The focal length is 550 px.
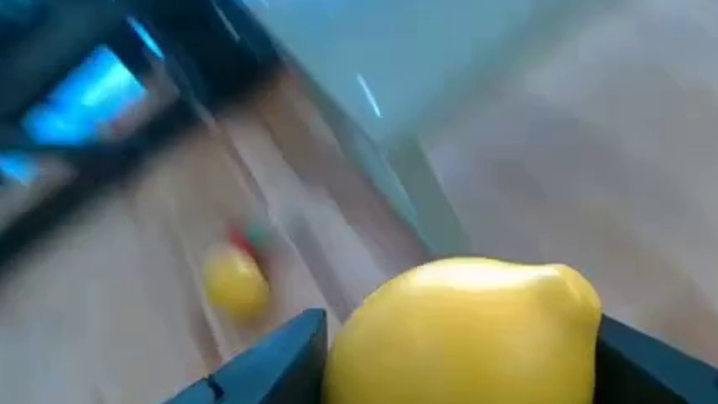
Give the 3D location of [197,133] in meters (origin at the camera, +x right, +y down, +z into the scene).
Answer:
(-0.174, -0.073, 0.611)

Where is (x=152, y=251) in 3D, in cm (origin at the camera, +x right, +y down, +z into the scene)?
(-19.0, 4.7, 51.6)

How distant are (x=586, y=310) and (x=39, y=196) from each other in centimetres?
68.8

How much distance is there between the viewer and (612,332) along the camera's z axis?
0.09 meters

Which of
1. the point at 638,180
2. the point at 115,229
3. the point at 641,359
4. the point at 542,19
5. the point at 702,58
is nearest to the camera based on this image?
the point at 641,359

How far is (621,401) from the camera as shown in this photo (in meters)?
0.08

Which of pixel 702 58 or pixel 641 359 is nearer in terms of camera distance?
pixel 641 359

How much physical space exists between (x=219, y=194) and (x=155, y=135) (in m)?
0.14

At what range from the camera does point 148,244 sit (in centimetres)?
52.6

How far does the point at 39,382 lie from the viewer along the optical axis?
475mm

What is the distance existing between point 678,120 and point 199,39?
1.484 ft

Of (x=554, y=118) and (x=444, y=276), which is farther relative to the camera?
(x=554, y=118)

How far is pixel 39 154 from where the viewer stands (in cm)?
57.0

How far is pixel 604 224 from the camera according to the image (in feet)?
1.05

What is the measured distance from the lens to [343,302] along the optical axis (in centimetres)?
37.8

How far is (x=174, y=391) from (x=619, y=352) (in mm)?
383

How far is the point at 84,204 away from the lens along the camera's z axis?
0.63 meters

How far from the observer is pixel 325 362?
0.09m

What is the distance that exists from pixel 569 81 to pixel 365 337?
1.232ft

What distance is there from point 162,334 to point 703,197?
40.0cm

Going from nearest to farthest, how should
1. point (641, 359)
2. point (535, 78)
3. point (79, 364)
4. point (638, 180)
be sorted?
point (641, 359)
point (638, 180)
point (535, 78)
point (79, 364)

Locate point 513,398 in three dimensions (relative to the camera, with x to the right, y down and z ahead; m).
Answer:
(0.022, 0.027, 0.073)

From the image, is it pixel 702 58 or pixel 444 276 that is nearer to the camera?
pixel 444 276
